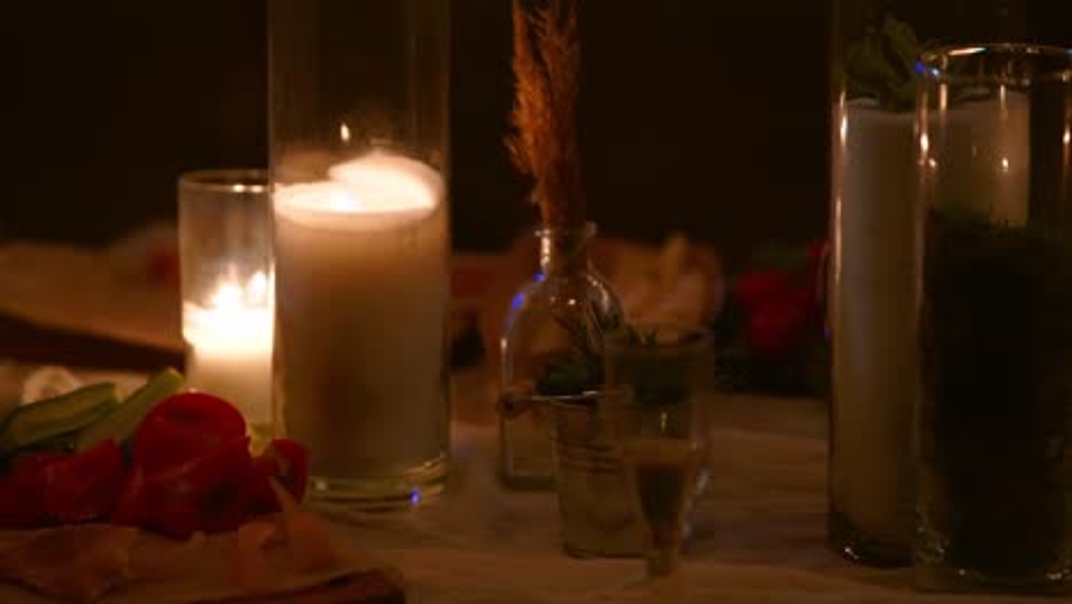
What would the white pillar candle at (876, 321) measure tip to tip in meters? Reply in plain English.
My estimate is 0.18 meters.

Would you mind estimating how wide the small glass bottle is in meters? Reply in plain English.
About 0.05 meters, judging by the image.

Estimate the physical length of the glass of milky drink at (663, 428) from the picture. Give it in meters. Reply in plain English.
About 0.10 meters.

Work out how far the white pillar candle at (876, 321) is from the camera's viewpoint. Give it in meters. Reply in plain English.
About 1.11 meters.

